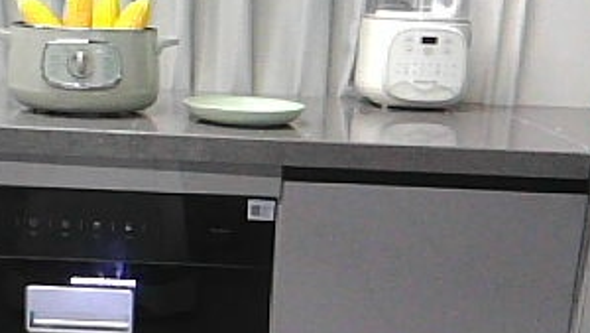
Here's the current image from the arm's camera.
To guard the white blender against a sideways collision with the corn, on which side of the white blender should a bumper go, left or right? left
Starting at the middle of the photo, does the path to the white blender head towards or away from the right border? towards
